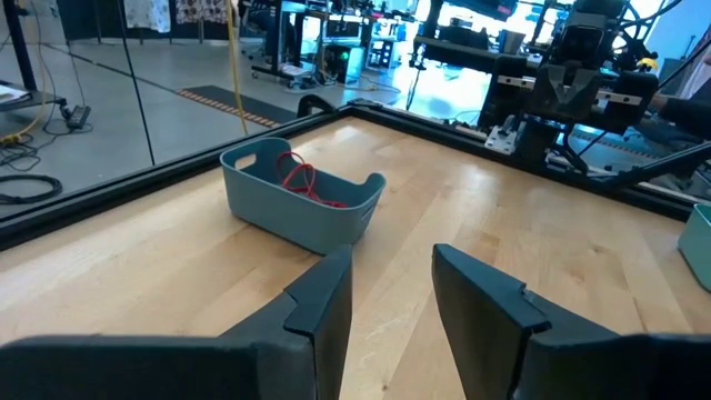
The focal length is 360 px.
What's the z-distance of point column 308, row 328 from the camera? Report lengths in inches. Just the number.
2.4
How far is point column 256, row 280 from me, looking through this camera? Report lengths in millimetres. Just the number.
296
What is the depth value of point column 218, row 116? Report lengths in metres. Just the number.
3.134
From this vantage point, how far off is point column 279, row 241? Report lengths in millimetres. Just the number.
347
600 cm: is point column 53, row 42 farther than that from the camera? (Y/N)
N
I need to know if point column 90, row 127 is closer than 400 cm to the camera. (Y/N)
Y
